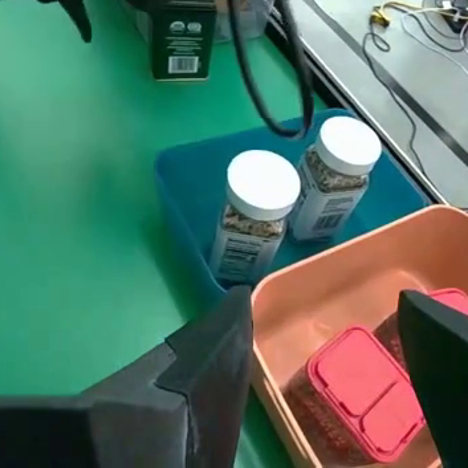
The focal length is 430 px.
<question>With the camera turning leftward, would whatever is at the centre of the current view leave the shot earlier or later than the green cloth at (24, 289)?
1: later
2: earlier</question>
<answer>2</answer>
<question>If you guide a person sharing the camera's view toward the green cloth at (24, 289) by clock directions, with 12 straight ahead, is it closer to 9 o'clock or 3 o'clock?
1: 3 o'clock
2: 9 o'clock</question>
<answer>2</answer>
